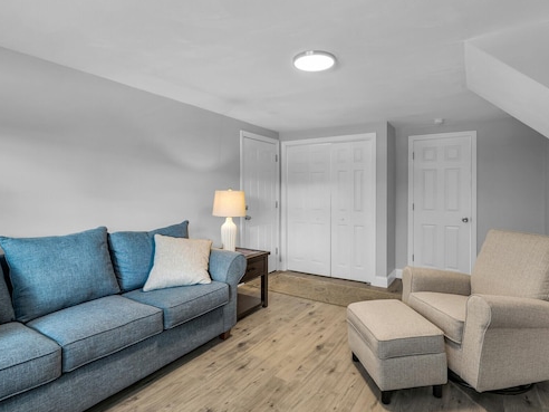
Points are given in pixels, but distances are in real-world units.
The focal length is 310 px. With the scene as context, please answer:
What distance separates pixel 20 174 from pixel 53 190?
0.21 meters

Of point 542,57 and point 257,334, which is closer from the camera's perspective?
point 542,57

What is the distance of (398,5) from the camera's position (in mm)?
1465

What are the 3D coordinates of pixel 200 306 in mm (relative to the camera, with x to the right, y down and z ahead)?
(-523, 714, 2211)

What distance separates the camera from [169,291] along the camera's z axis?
7.48ft

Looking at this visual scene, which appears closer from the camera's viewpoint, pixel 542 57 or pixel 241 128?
pixel 542 57

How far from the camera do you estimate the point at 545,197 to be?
3412 mm

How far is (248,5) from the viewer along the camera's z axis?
1.51 metres

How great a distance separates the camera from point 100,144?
8.49ft

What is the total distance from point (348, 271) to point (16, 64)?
12.9 feet

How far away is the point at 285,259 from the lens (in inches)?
185

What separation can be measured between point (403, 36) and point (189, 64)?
145 cm

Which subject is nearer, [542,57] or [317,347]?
[542,57]

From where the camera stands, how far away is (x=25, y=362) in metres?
1.43

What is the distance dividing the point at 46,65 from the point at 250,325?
8.48 ft

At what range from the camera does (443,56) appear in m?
1.98

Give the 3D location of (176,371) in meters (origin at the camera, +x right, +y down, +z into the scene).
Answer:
(-0.67, 1.14, 2.15)

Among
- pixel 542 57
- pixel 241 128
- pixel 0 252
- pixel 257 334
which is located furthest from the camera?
pixel 241 128

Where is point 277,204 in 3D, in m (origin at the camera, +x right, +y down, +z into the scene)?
(0.05, -0.02, 4.62)

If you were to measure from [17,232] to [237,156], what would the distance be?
2.26 metres

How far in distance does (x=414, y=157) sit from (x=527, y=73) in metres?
2.49

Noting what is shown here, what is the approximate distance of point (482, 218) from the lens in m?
3.69

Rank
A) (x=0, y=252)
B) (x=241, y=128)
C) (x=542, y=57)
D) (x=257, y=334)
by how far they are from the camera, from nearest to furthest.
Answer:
(x=542, y=57), (x=0, y=252), (x=257, y=334), (x=241, y=128)
